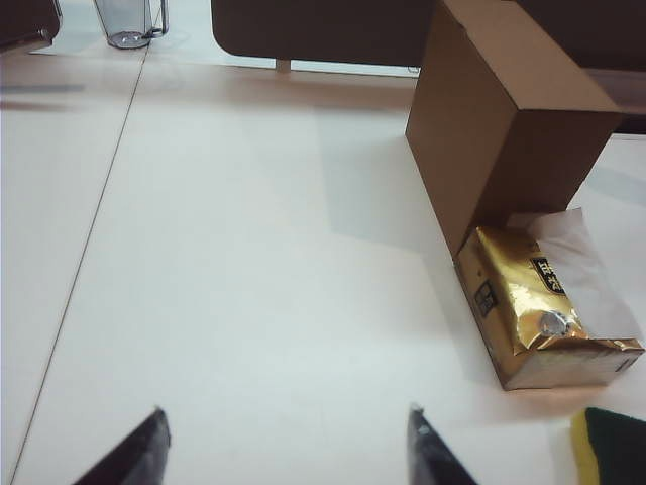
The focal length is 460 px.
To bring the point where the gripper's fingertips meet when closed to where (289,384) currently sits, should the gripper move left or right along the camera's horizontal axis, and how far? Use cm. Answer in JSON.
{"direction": "left", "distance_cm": 2.4}

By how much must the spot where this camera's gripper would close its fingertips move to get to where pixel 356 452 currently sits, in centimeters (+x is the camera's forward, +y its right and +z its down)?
(23.4, 2.7, 11.1)

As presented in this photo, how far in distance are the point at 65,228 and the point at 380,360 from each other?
1.055ft

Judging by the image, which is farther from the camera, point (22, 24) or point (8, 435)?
point (22, 24)

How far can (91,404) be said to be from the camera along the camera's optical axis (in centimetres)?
33.0

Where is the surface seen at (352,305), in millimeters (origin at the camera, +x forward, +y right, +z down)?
(420, 19, 57)

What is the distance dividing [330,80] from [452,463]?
27.83 inches

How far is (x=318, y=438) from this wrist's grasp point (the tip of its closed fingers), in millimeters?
259

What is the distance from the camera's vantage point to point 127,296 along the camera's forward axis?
39.7cm

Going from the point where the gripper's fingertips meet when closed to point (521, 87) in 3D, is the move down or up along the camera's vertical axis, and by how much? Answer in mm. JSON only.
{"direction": "up", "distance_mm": 165}

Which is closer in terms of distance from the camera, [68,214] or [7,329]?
[7,329]

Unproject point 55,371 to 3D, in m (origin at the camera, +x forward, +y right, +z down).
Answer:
(0.343, -0.206, 0.095)

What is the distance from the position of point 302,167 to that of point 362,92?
0.22 meters

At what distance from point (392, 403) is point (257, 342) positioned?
0.12 m

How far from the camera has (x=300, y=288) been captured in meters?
0.43

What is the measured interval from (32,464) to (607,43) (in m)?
0.90

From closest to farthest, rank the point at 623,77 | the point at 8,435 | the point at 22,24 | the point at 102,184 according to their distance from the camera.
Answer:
1. the point at 8,435
2. the point at 102,184
3. the point at 22,24
4. the point at 623,77

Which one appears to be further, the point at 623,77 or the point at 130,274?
the point at 623,77

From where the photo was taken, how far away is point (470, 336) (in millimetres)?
412

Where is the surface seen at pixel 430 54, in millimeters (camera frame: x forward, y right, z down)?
(533, 115, -220)

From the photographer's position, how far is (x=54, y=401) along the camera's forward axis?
1.075 feet

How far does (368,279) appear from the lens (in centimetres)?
44.4

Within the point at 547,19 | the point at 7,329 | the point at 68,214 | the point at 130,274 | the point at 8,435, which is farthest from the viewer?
the point at 547,19

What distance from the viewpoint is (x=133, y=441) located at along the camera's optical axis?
0.08m

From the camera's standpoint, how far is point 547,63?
0.42 meters

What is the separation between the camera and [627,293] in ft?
1.55
